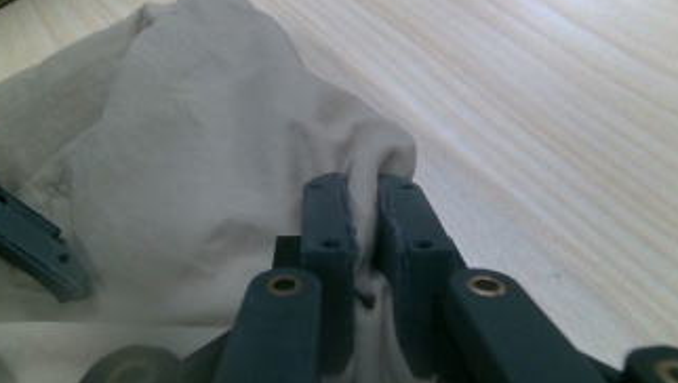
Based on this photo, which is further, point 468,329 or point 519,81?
point 519,81

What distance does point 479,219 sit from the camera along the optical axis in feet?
0.48

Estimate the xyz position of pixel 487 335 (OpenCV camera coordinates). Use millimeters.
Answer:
(19, 19, 60)

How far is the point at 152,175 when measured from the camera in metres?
0.13

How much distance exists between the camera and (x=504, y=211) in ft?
0.48

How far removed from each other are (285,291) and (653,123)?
14.6cm

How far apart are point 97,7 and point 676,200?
278 millimetres

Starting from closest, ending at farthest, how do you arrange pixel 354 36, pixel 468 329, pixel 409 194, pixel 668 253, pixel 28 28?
pixel 468 329 < pixel 409 194 < pixel 668 253 < pixel 354 36 < pixel 28 28

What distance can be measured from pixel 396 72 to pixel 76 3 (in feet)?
0.64

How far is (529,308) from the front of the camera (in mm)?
66

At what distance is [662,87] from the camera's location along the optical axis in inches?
6.41

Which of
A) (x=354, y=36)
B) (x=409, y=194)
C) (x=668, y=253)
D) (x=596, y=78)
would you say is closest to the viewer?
(x=409, y=194)

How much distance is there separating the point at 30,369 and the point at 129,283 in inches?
1.29

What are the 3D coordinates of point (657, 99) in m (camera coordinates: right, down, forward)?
(0.109, -0.031, 0.160)

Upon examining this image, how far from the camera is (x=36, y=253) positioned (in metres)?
0.12

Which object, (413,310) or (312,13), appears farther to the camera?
(312,13)

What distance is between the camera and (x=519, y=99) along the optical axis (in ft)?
0.55

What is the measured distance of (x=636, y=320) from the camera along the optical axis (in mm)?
125

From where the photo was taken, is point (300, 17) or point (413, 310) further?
point (300, 17)

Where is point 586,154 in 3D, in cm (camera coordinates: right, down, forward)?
(8.1, -1.2, 15.3)

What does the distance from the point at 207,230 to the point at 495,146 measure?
4.02 inches

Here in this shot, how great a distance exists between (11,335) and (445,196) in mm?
134

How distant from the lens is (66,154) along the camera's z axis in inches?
6.82
